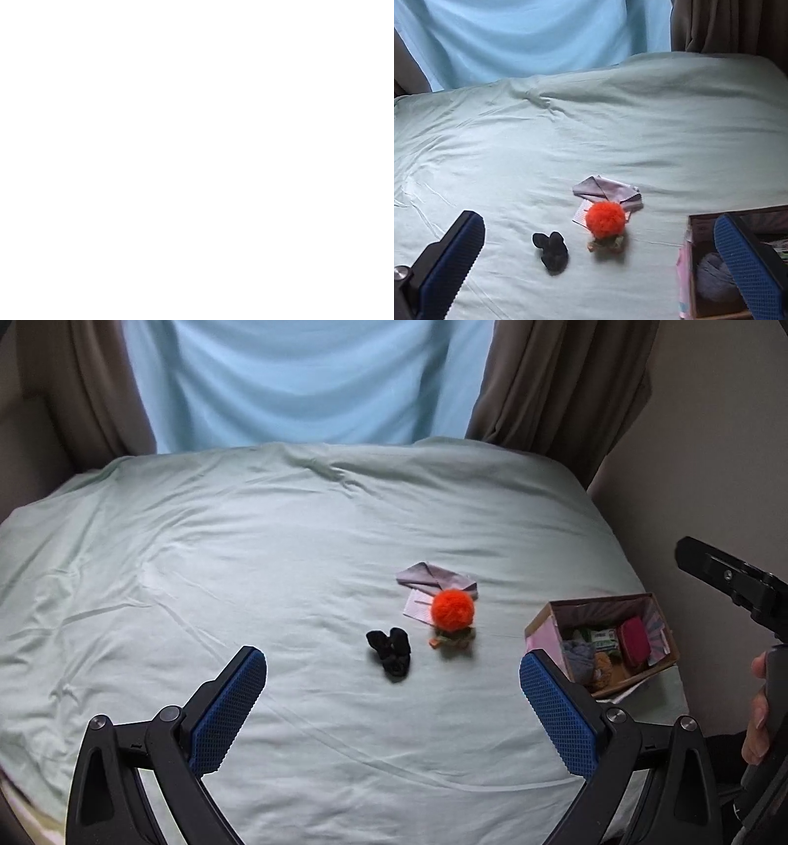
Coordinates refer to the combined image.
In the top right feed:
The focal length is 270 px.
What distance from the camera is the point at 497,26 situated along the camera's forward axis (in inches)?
35.97

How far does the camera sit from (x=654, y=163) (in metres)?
0.567

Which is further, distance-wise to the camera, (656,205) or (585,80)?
(585,80)

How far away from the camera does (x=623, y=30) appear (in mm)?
934

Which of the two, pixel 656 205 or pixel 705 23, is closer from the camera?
pixel 656 205

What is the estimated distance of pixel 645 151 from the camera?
590 millimetres

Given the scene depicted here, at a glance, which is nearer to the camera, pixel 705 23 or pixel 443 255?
pixel 443 255

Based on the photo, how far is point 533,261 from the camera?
0.488 meters

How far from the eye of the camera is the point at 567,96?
0.731 meters

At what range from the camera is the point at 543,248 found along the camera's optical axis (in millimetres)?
479

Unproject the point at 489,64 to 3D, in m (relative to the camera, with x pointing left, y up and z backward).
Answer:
(0.428, 0.394, -1.043)

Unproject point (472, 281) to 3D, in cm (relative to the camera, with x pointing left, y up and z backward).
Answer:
(23.4, -24.9, -47.3)

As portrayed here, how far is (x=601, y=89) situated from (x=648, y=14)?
418mm

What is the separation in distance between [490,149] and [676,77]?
1.723 ft

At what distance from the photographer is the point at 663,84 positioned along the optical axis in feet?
2.219

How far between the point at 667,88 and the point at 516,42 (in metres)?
0.635

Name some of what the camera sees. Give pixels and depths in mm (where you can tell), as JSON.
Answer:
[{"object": "folded grey-pink cloth", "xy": [605, 190], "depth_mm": 537}, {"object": "cardboard box", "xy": [692, 270]}, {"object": "blue sheet", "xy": [526, 2], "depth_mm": 845}, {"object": "pale green sheet", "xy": [508, 152], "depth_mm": 671}, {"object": "orange pom-pom toy", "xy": [605, 220], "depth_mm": 452}]

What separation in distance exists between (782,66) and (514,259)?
1020 millimetres
